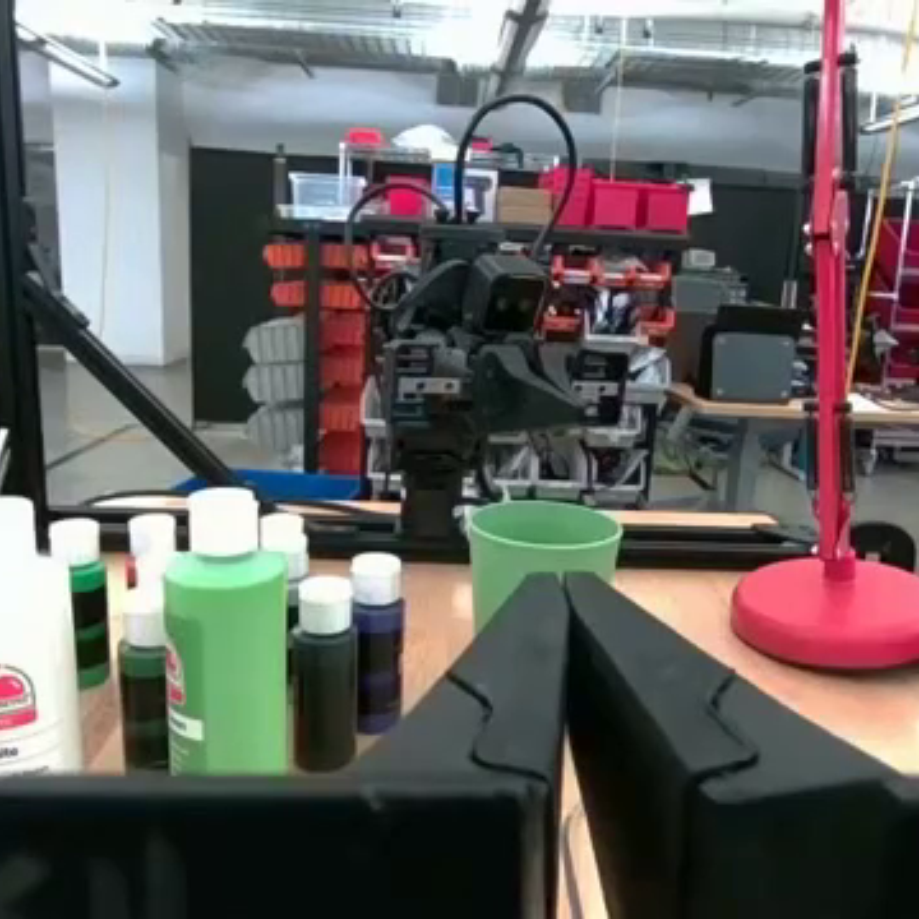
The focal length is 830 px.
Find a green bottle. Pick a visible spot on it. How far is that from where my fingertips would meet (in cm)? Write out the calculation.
Where the fingertips would meet: pixel (555, 606), depth ≈ 10.9 cm
Green bottle: pixel (225, 583), depth ≈ 32.2 cm
Ahead = object depth − fingertip depth = 32.2 − 10.9 = 21.3 cm
Right of the fingertips ≈ -10.8 cm
Down from the fingertips ≈ 2.8 cm
Straight-line distance = √(ahead² + right² + down²) = √(21.3² + (-10.8)² + 2.8²) = 24.0 cm
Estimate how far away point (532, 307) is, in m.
0.578
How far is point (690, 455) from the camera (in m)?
3.675
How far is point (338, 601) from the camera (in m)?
0.412
